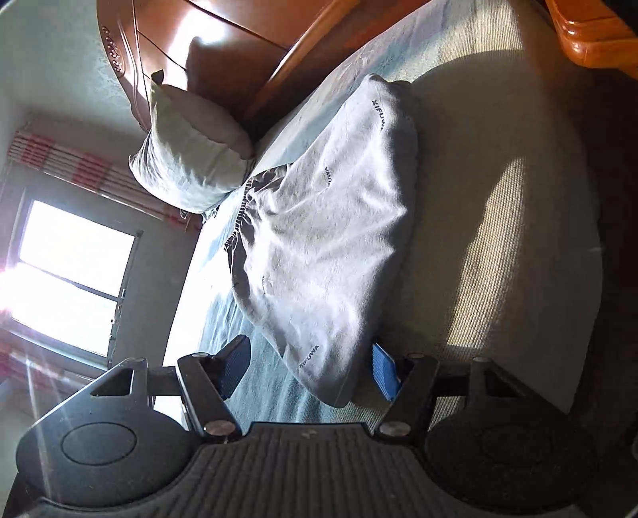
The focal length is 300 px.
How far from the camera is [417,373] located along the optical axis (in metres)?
0.080

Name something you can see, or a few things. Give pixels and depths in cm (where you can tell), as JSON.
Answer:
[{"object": "trousers", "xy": [327, 238], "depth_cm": 18.0}, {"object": "bright window", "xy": [67, 279]}, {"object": "wooden nightstand", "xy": [589, 36]}]

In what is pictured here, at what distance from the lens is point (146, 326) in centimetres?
241.3

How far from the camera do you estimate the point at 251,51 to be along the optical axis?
0.418 meters

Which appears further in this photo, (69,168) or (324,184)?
(69,168)

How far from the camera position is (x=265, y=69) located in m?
0.459

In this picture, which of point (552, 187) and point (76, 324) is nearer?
point (552, 187)

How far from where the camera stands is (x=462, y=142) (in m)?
0.127

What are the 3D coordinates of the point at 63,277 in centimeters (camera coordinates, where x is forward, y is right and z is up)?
(210.4, -235.3, -3.2)

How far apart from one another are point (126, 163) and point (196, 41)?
85.61 inches

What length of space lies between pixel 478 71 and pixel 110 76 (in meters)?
1.475

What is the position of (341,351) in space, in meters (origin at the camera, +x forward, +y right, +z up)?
(0.136, 0.015, -0.037)

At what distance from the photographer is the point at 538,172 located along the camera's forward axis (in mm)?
89

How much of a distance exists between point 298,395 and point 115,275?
9.229ft

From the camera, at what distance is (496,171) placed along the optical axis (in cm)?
10.6

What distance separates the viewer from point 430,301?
4.89 inches

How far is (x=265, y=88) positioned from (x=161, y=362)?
2.660 m

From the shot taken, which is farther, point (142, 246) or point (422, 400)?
point (142, 246)
